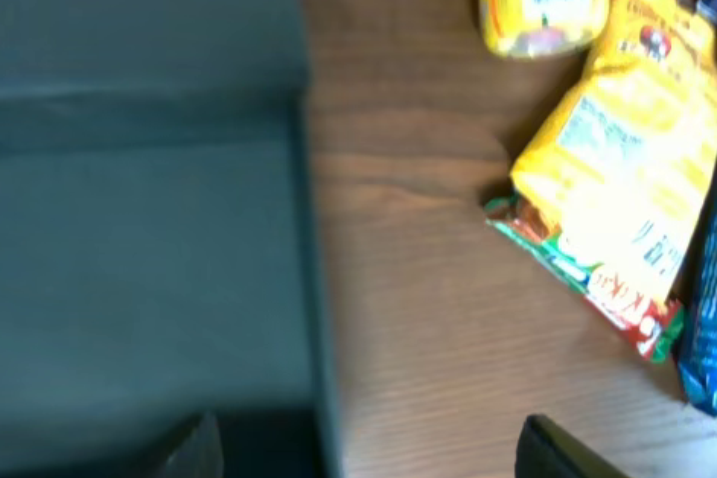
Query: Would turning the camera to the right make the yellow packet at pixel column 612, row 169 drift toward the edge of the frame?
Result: no
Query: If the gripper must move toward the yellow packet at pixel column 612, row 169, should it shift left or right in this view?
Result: right
